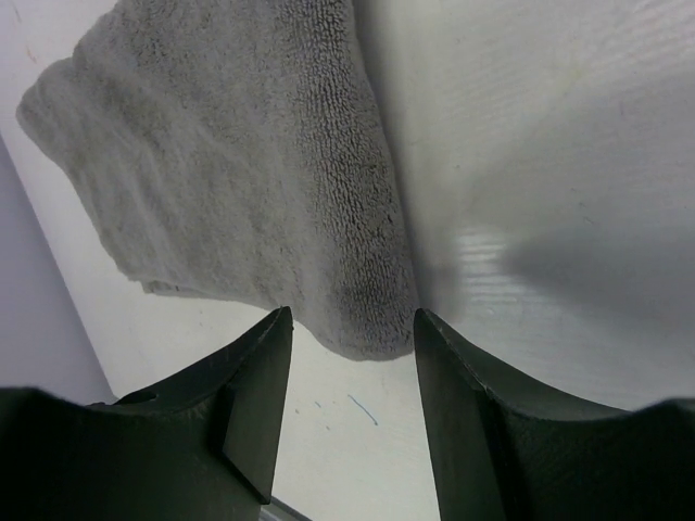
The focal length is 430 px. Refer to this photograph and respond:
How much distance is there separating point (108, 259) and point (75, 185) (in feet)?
0.420

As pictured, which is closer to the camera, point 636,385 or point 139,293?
point 636,385

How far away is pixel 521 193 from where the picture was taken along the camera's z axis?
0.146 m

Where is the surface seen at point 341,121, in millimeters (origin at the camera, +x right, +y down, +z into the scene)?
(-5, -54, 157)

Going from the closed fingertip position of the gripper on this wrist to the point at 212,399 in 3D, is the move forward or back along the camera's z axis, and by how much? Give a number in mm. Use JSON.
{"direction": "back", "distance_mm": 78}

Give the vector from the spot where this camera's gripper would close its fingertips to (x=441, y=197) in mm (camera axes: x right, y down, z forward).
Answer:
(35, -46, 18)

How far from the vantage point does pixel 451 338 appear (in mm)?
112

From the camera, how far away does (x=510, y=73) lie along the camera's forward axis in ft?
0.444

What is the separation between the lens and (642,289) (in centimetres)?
13.1

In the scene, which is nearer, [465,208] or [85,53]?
[465,208]

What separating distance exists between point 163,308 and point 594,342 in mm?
386

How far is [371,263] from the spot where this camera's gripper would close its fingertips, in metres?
0.031

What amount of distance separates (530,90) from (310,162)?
3.23 inches

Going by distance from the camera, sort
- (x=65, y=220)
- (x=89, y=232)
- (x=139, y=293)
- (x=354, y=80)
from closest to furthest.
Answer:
1. (x=354, y=80)
2. (x=139, y=293)
3. (x=89, y=232)
4. (x=65, y=220)

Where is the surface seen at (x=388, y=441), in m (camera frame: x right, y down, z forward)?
(0.018, 0.100, 0.246)

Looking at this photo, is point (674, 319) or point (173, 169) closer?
point (674, 319)

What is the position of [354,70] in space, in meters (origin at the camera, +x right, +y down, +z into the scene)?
(-0.001, -0.071, 0.153)

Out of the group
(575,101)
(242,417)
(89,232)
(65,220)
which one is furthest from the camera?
(65,220)

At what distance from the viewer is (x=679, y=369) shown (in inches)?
5.18

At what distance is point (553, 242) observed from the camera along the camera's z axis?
0.145 metres

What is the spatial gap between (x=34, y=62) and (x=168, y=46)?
34.7cm

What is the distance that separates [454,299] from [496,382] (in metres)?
0.099

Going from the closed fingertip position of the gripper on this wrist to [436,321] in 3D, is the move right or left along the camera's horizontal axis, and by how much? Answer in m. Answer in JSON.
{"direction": "right", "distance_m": 0.025}

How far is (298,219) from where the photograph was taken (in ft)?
0.625

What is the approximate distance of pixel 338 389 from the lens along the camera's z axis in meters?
0.262

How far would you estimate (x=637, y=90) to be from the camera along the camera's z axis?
11.5cm

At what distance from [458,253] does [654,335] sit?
0.232ft
